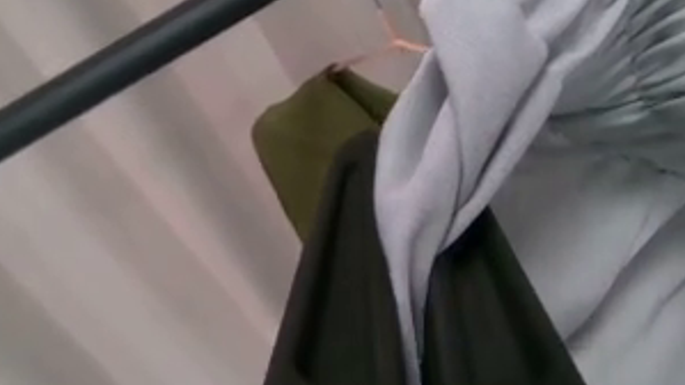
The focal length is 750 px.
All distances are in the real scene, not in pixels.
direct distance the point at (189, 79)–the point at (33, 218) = 32.3 cm
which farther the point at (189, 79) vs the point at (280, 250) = The point at (280, 250)
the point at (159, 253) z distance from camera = 121.9 cm
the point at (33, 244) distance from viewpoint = 114.5 cm
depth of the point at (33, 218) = 112.6 cm
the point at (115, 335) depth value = 127.1 cm
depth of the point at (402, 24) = 116.1 cm
